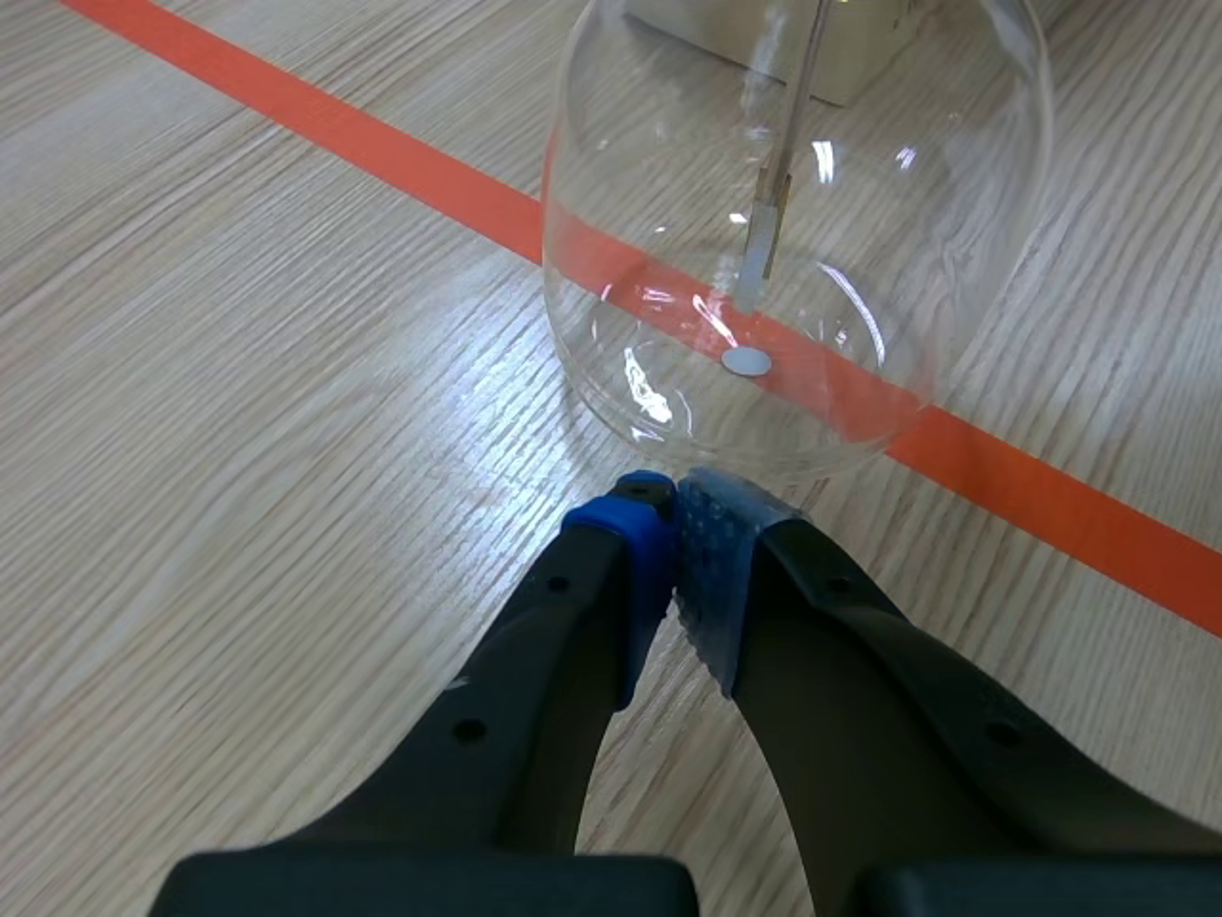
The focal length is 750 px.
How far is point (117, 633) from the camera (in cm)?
15.5
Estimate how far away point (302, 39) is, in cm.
25.6
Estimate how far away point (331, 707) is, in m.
0.148
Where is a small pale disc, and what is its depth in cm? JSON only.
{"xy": [745, 362], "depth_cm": 18.7}
